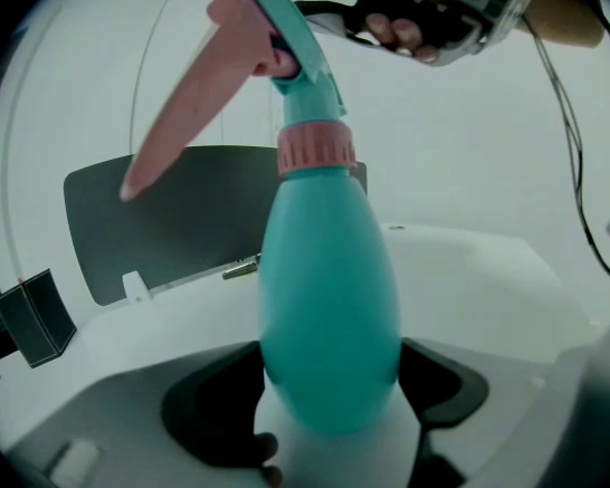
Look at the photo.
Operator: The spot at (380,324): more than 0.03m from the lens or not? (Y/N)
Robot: Y.
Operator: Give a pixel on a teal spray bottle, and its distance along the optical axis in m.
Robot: (330,308), 0.063m
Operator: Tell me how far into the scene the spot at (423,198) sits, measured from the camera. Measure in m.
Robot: 0.617m.
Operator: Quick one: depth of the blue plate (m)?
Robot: I can't spot any blue plate.
